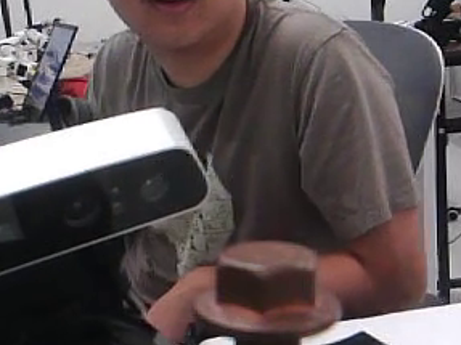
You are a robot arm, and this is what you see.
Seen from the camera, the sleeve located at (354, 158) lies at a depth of 77.2 cm.
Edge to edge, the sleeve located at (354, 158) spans 10.8 cm.
